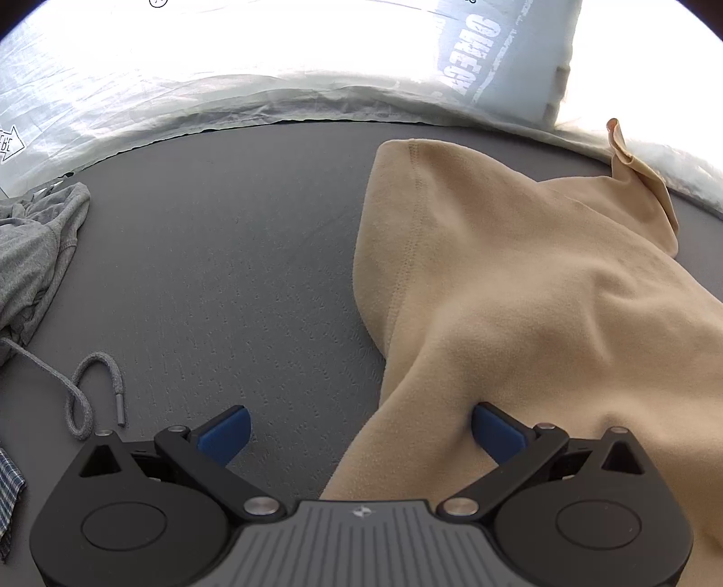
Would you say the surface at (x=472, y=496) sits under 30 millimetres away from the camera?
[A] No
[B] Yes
A
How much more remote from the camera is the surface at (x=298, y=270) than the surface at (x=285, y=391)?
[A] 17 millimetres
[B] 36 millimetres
B
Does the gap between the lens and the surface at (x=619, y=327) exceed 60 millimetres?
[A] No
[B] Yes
B
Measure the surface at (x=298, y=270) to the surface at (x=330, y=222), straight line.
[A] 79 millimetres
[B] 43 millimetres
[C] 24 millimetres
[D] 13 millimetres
B
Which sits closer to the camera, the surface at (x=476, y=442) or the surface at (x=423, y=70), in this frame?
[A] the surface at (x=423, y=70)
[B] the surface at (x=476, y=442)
B
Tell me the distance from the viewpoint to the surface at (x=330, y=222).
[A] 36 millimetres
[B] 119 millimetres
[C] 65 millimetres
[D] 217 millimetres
D
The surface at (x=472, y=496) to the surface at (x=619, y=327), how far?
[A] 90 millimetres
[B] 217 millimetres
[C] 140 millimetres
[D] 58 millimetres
C
